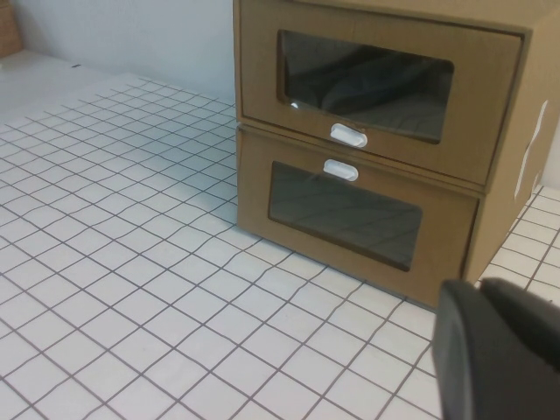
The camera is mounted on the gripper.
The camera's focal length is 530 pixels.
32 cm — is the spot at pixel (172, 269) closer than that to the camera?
No.
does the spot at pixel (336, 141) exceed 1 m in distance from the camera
No.
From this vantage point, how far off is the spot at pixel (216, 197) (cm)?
Estimated at 74.8 cm.
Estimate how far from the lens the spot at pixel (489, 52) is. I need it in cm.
Its depth is about 40.7 cm.
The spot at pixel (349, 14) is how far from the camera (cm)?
Estimated at 46.1 cm.
